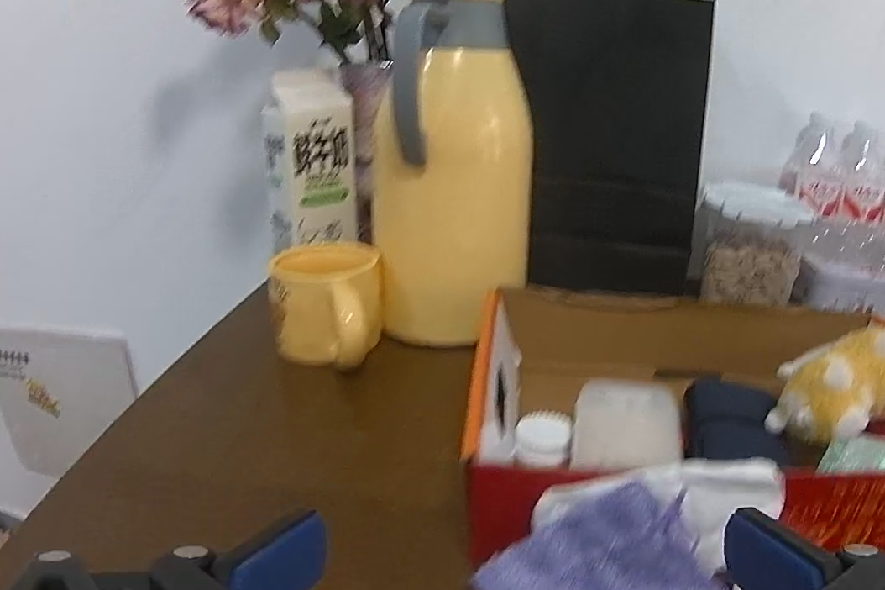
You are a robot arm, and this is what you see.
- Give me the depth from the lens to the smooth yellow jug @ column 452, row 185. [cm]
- 48.2 centimetres
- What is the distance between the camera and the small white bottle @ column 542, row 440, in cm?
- 38.8 centimetres
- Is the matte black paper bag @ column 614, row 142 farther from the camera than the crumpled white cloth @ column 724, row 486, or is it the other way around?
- The matte black paper bag
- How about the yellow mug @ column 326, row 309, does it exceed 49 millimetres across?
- Yep
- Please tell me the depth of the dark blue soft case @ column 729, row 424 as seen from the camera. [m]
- 0.383 metres
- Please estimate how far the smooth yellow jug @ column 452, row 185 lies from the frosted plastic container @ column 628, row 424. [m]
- 0.242 metres
